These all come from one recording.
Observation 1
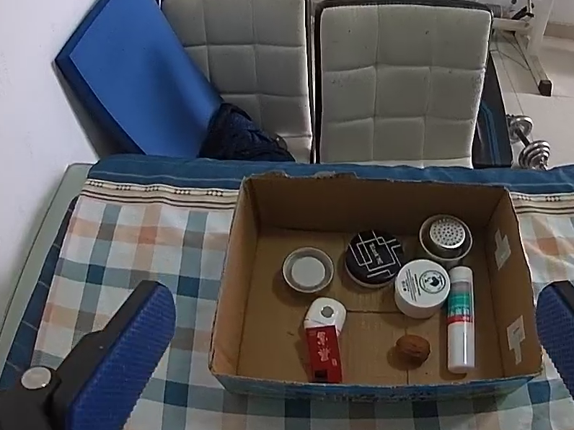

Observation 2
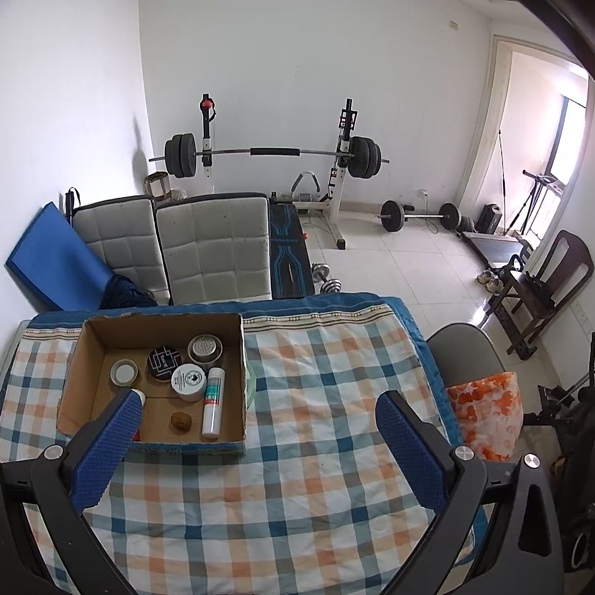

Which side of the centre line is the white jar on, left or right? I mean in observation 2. Left.
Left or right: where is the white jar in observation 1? Right.
